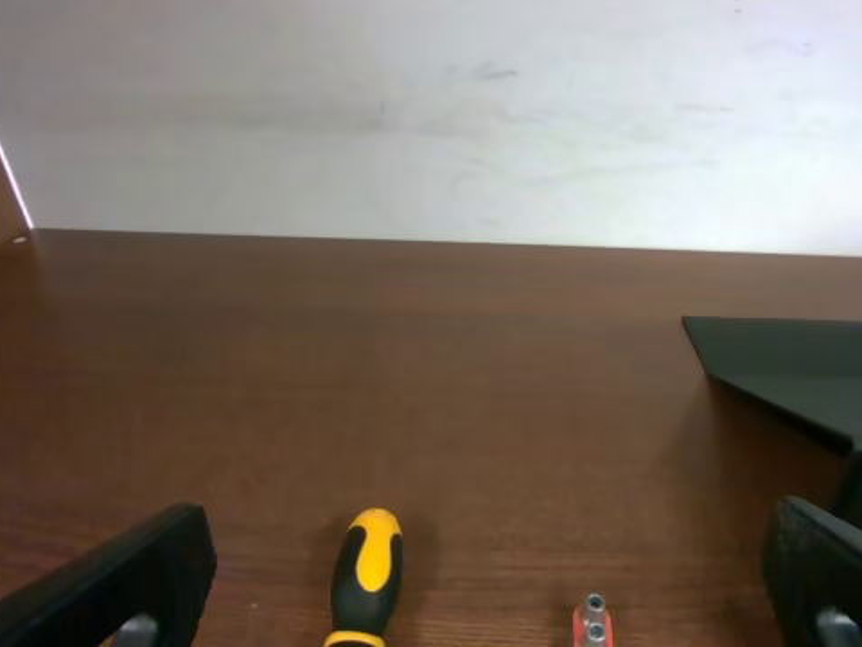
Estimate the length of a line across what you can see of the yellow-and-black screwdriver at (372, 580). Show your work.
Real size ≈ 2.7 cm
Endpoints: (335, 575), (399, 584)
Size in the image = √((399 − 335)² + (584 − 575)²) = 65 px
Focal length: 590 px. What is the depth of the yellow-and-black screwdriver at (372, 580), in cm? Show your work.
Depth = focal length × real size / size in the image = 590 × 2.7 / 65 = 24.5 cm
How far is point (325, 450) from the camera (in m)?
0.35
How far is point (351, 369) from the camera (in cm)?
42.6
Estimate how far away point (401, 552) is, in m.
0.27
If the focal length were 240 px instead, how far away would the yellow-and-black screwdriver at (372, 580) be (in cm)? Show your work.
Depth = focal length × real size / size in the image = 240 × 2.7 / 65 = 10.0 cm
